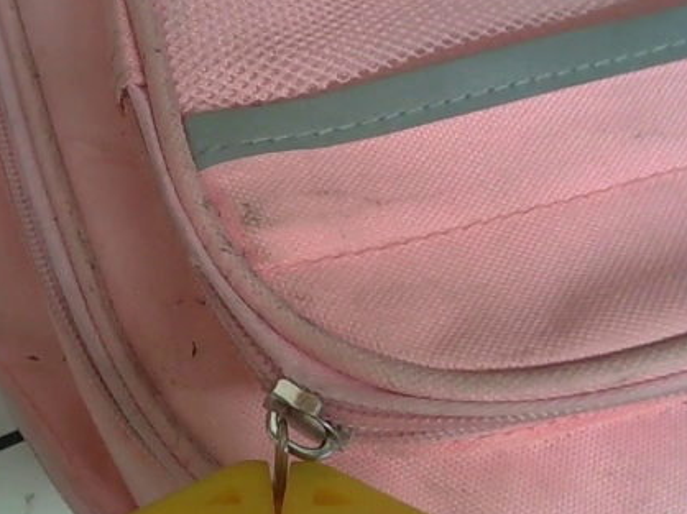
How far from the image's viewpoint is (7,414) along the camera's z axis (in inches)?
7.34

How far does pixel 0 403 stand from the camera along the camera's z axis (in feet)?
0.613

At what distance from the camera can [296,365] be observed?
0.089 meters

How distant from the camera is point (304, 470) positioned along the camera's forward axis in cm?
8.8

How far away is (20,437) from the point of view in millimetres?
186
